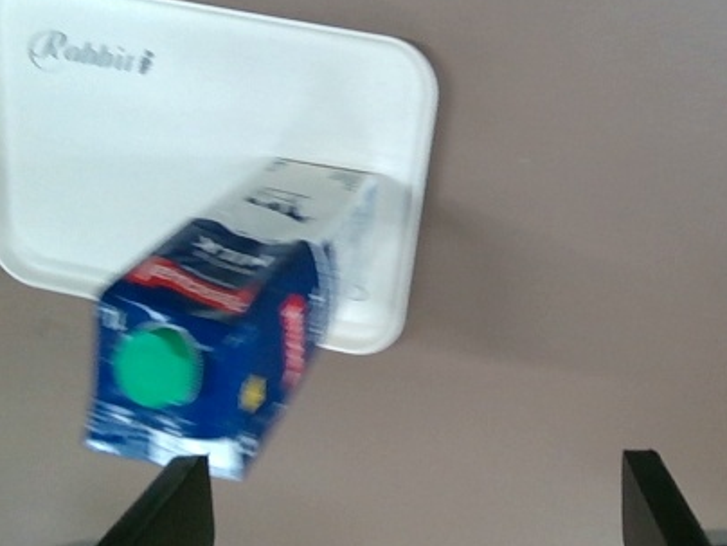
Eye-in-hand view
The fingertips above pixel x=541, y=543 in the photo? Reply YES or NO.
YES.
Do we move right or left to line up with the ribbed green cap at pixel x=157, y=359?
Left.
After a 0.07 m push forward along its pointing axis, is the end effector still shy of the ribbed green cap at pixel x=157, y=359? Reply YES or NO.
YES.
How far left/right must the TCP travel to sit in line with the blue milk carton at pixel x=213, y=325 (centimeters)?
8.9 cm to the left.
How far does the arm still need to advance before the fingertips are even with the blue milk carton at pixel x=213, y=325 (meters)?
About 0.119 m.
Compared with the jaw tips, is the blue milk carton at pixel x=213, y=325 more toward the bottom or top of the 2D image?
Top.
